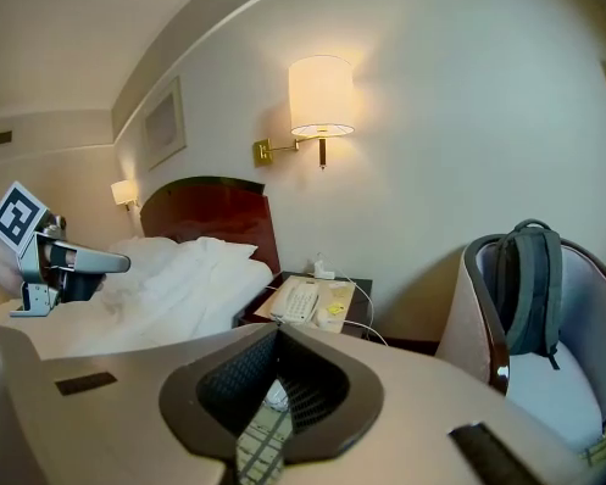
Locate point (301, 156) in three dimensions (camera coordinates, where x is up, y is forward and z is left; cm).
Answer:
(41.4, 83.8, -0.1)

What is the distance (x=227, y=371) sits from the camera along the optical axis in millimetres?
64

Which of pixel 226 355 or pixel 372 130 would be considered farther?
pixel 372 130

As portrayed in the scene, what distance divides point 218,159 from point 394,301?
131.4 cm

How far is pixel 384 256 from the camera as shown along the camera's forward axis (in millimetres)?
854

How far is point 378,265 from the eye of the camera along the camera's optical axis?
87.9 centimetres

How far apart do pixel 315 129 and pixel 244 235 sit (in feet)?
2.459

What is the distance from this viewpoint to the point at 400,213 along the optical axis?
2.507 ft

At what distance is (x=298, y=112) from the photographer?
56.8 cm

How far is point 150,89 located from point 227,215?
1603 mm

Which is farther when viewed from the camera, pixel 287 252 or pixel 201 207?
pixel 201 207

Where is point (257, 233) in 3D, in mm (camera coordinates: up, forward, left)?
(53, 1080, 270)

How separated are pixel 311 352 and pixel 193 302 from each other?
708 millimetres

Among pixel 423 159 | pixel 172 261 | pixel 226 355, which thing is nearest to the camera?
pixel 226 355

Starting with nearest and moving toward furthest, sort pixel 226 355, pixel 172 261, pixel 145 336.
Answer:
1. pixel 226 355
2. pixel 145 336
3. pixel 172 261

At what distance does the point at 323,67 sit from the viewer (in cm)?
48.0

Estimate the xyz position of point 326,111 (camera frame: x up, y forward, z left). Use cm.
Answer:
(43.3, 53.4, -8.9)

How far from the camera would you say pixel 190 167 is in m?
1.152

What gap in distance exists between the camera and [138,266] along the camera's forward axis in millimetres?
884

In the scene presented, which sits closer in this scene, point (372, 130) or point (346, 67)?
point (346, 67)

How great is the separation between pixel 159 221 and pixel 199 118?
3.887ft

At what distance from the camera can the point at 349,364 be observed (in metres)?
0.068

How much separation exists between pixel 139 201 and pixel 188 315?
2.095m
